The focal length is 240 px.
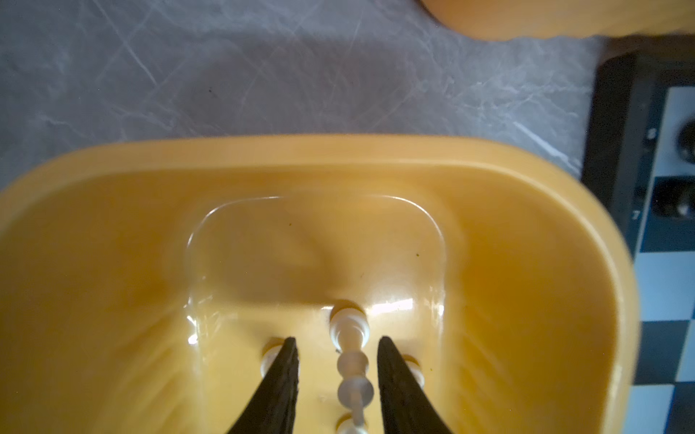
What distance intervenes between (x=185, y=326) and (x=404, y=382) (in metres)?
0.110

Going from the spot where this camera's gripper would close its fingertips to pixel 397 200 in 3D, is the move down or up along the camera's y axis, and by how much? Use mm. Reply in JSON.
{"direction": "up", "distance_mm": 56}

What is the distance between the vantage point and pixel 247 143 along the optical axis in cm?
5.0

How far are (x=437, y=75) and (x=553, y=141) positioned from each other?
0.063 metres

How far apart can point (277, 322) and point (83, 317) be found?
0.072 m

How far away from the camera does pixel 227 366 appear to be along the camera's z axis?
0.422 ft

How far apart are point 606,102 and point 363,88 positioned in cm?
10.6

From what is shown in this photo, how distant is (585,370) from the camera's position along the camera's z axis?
65 millimetres

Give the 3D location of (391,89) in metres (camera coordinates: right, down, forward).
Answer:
(0.023, -0.052, 0.110)

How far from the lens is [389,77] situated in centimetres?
10.9

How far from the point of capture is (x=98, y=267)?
0.255 ft

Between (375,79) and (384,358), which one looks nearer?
(384,358)

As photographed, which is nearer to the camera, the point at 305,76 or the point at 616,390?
the point at 616,390

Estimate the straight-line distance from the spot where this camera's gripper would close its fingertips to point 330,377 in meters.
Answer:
0.048

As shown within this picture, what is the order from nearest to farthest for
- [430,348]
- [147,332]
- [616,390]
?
1. [616,390]
2. [147,332]
3. [430,348]

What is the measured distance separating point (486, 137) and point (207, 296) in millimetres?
153

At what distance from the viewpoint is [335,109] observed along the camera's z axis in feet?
0.365

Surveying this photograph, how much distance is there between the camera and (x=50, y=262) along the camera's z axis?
0.063 meters

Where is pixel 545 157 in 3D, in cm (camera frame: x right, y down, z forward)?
(9.8, -2.4, 11.6)

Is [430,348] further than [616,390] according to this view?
Yes

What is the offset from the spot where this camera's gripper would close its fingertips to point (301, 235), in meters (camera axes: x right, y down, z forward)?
(-0.018, -0.040, 0.023)

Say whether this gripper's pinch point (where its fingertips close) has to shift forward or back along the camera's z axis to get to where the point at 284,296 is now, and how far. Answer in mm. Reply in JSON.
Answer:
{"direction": "forward", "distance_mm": 28}

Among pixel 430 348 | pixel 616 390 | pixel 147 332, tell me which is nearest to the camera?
pixel 616 390

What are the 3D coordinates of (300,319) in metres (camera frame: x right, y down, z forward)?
(-0.020, 0.051, 0.124)

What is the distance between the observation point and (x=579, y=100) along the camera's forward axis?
0.112 meters

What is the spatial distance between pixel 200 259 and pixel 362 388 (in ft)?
0.295

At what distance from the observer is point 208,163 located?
5.1cm
